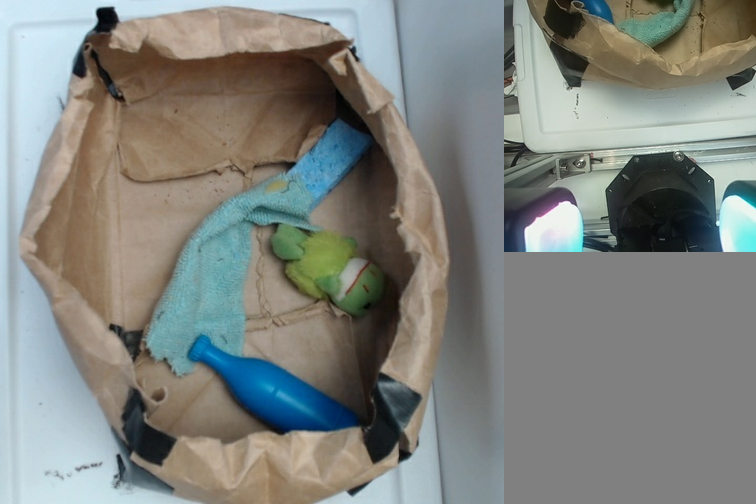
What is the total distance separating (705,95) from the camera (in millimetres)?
270

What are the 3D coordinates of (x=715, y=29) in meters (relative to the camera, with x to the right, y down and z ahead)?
(0.122, -0.140, 0.266)

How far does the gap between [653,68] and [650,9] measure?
17.3 centimetres

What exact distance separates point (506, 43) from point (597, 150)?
0.27 metres

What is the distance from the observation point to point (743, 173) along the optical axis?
0.27 meters

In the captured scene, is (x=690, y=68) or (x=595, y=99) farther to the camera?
(x=595, y=99)

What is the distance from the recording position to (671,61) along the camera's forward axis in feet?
0.90

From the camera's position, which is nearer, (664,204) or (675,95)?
(664,204)

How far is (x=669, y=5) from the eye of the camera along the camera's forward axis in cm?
27.2

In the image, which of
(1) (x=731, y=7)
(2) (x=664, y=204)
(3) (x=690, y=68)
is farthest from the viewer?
(1) (x=731, y=7)

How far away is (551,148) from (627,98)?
132 millimetres

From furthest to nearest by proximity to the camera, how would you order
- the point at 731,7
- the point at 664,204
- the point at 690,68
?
1. the point at 731,7
2. the point at 664,204
3. the point at 690,68

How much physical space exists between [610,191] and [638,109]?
0.12m

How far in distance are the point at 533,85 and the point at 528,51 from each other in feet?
0.16

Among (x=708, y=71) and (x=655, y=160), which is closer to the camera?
(x=708, y=71)

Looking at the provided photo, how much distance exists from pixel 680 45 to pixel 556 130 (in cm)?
21.5

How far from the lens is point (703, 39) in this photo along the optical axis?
260 millimetres

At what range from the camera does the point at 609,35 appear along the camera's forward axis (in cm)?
15.4

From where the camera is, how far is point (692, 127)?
27.2cm

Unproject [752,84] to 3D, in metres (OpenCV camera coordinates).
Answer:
(0.176, -0.061, 0.264)

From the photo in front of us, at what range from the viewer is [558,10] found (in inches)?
5.79

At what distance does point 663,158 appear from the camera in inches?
10.48

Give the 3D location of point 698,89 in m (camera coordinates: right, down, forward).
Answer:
(0.098, -0.052, 0.271)
